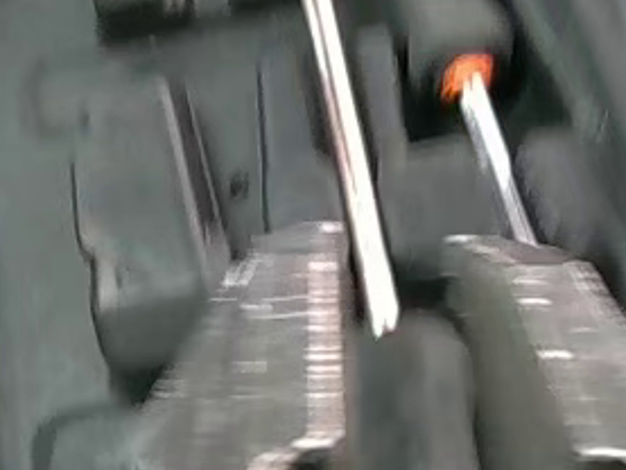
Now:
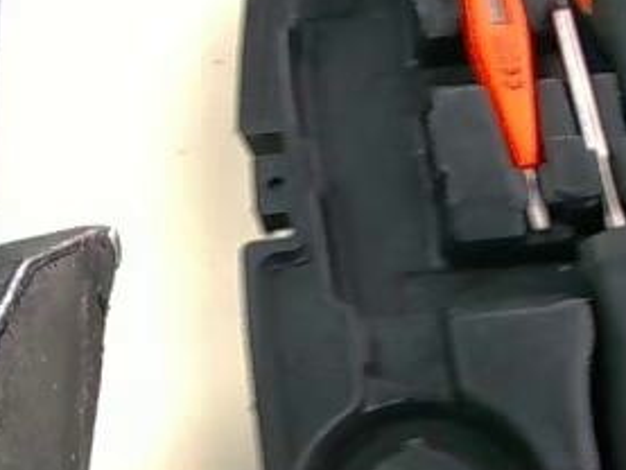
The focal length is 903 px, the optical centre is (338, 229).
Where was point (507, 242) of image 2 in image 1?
hidden
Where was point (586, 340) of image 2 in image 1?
out of view
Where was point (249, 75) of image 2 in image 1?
out of view
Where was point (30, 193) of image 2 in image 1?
out of view
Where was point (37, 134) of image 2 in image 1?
out of view
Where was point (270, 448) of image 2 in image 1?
out of view
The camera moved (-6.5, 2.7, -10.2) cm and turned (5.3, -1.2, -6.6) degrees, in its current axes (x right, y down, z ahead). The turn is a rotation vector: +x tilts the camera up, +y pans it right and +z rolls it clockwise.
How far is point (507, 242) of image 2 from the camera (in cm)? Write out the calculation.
Match in image 1: hidden, so can't triangulate
Estimated depth: about 24.0 cm
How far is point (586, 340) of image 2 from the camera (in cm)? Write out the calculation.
Match in image 1: out of view, so can't triangulate
Estimated depth: about 21.5 cm
